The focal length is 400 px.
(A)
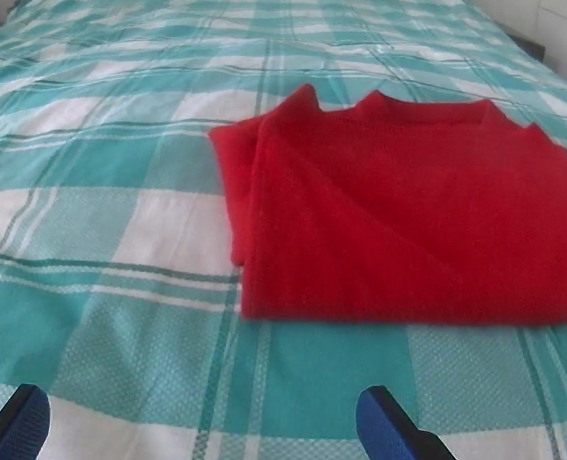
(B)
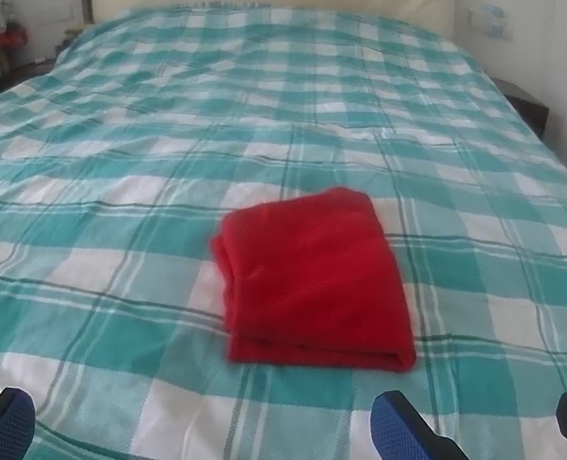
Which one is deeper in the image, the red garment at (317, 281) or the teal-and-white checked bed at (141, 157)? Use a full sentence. In terms of distance to the camera, between the teal-and-white checked bed at (141, 157) and the red garment at (317, 281) the larger belongs to the teal-and-white checked bed.
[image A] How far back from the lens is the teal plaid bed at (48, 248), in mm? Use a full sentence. Seen from the camera, the teal plaid bed at (48, 248) lies at a depth of 234 mm.
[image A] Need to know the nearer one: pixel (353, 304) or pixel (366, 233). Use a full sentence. Between pixel (366, 233) and pixel (353, 304), the nearer to the camera turns out to be pixel (353, 304).
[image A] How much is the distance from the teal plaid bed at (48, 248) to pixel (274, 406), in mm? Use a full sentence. As the crow flies, the teal plaid bed at (48, 248) to pixel (274, 406) is 178 mm.
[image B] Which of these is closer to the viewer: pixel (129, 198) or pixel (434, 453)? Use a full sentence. Between pixel (129, 198) and pixel (434, 453), the lens is nearest to pixel (434, 453).
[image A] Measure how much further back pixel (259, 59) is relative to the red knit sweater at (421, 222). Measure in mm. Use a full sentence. The range offset of pixel (259, 59) beyond the red knit sweater at (421, 222) is 273 mm.
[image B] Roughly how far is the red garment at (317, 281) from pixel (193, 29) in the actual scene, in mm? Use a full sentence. The distance of the red garment at (317, 281) from pixel (193, 29) is about 1382 mm.
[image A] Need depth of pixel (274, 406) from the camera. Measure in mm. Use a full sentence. The range from the camera to pixel (274, 406) is 169 mm.
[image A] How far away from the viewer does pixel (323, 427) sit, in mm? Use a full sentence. Relative to the camera, pixel (323, 427) sits at a depth of 162 mm.
